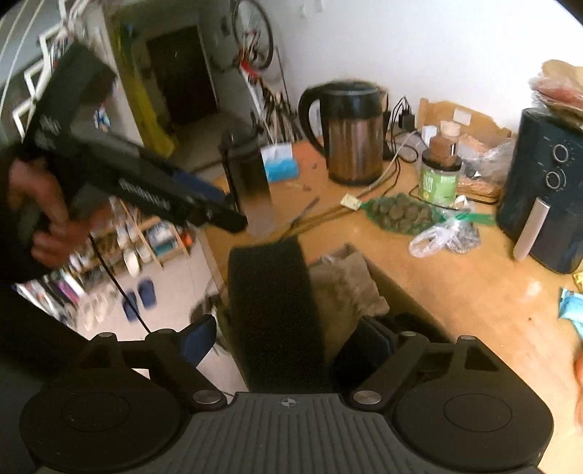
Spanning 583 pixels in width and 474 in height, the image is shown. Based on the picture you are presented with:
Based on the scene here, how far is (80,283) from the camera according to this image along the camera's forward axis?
4.849 ft

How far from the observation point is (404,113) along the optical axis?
2.572ft

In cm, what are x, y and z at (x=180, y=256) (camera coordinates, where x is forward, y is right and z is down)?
(168.5, -69.8, 2.2)

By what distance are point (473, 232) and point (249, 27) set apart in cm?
228.5

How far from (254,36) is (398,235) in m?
1.95

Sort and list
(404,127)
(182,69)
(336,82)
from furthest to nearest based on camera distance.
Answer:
1. (182,69)
2. (404,127)
3. (336,82)

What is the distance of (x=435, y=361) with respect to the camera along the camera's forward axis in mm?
81

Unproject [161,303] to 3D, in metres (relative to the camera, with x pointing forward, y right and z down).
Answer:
(1.422, -0.721, 0.285)

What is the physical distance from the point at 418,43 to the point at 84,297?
235.7cm

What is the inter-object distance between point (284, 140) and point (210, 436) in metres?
2.00

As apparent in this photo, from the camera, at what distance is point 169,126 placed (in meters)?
3.48

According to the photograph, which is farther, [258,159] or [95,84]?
[258,159]

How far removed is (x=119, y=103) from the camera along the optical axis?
1.30 m

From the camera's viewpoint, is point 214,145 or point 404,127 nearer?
point 404,127

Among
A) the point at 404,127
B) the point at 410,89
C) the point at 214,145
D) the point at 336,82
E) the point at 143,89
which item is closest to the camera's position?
the point at 336,82

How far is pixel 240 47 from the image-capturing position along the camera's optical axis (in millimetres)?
1679

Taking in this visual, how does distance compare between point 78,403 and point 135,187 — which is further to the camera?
point 135,187

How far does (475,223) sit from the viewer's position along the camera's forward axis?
0.49 metres

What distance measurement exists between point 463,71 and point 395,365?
1.02 meters

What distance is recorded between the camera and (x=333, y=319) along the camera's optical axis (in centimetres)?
21.7

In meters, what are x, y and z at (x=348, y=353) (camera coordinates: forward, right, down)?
(0.206, 0.049, 0.081)

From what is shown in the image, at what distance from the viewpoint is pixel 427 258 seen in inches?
17.90

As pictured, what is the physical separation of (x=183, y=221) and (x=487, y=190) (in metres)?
0.69
